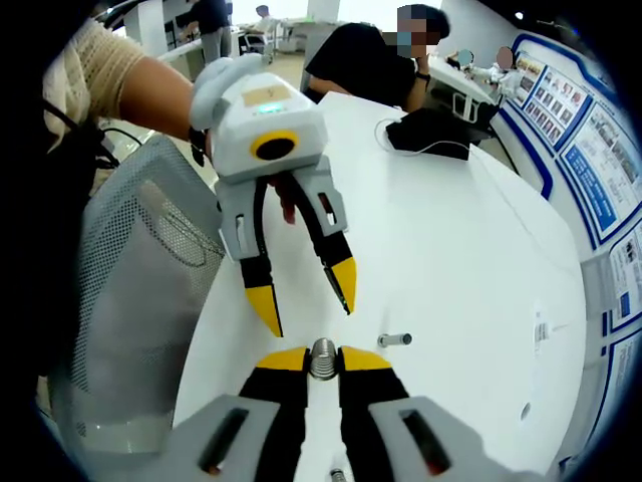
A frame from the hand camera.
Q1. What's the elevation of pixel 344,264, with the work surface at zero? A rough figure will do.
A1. 89 millimeters.

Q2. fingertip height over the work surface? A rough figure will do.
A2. 105 millimeters.

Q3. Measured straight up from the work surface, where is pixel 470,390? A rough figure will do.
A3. 0 millimeters.

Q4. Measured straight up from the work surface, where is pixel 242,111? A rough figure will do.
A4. 192 millimeters.

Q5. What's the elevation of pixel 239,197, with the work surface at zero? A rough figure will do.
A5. 122 millimeters.

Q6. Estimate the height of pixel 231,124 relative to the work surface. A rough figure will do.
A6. 189 millimeters.

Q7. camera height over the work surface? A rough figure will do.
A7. 243 millimeters.

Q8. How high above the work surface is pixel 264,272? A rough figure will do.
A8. 94 millimeters.

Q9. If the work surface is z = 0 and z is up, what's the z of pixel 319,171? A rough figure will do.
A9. 124 millimeters.

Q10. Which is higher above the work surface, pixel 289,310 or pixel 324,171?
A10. Pixel 324,171.

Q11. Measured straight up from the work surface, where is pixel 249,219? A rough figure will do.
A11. 113 millimeters.

